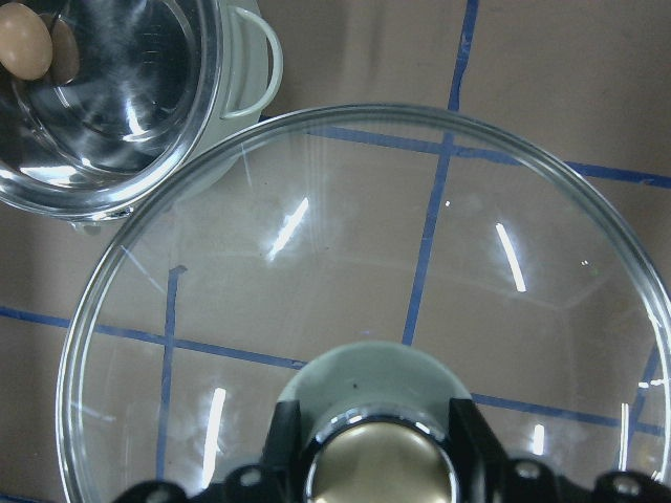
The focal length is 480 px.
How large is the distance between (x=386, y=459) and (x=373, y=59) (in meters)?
0.371

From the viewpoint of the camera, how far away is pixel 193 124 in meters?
0.327

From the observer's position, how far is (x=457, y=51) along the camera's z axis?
41.6cm

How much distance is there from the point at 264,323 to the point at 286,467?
1.195 feet

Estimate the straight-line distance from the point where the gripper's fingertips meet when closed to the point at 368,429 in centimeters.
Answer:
3.2

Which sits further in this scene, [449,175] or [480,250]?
[480,250]

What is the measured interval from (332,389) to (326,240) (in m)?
0.288

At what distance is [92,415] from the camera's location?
0.682 ft

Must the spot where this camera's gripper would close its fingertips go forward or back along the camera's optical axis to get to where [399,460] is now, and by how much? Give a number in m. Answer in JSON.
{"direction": "back", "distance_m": 0.033}

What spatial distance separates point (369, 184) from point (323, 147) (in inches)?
2.20

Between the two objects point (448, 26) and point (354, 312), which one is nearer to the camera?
point (448, 26)

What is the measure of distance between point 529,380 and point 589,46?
12.15 inches

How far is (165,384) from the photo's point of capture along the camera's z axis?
0.464m

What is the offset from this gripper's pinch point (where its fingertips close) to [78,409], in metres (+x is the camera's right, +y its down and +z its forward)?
(-0.120, 0.007, 0.041)

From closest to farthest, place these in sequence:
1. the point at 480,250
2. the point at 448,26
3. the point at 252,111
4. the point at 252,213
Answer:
the point at 252,111 → the point at 252,213 → the point at 448,26 → the point at 480,250

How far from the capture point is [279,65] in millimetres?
319

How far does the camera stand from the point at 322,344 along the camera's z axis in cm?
49.4

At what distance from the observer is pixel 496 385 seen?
0.480 meters

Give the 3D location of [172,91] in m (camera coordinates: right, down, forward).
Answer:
(-0.144, -0.133, 0.411)

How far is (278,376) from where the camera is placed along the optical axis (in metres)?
0.501

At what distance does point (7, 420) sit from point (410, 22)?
609 millimetres

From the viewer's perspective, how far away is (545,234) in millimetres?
401

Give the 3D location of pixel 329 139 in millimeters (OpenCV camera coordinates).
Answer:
(-10, -86, 384)

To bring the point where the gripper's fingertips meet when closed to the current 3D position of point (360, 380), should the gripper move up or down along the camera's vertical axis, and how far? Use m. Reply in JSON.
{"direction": "up", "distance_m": 0.018}

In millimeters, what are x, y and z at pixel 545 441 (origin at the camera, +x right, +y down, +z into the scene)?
(206, 195, 489)

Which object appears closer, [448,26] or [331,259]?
[448,26]

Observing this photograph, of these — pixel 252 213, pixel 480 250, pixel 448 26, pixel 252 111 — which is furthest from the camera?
pixel 480 250
